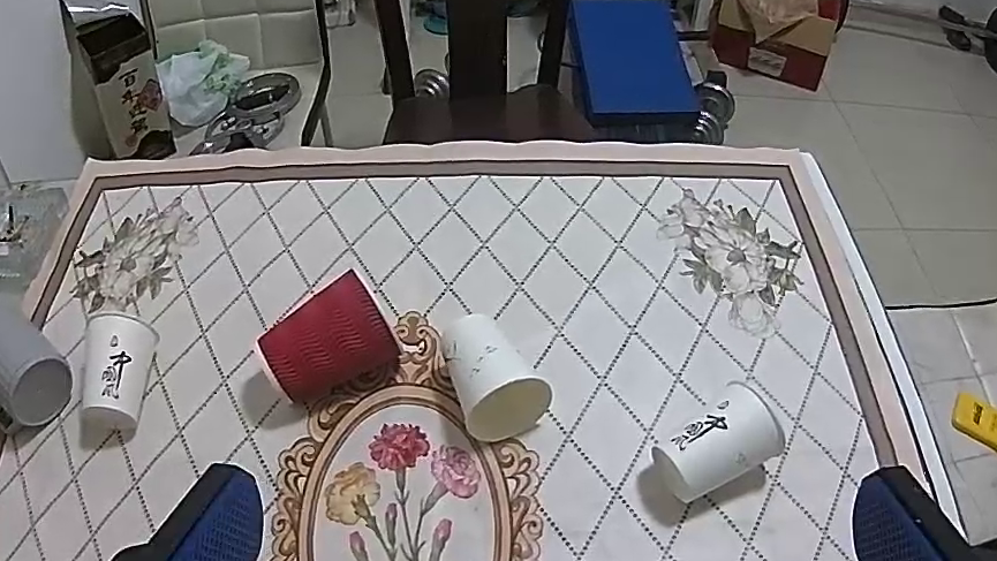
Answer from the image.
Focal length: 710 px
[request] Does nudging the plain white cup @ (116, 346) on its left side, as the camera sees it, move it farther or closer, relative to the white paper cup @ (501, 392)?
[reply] Closer
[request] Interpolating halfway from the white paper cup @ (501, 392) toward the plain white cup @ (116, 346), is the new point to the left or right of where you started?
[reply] Left
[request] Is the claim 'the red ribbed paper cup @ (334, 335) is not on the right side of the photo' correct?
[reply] Yes
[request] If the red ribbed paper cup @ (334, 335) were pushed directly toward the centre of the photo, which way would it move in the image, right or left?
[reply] Right
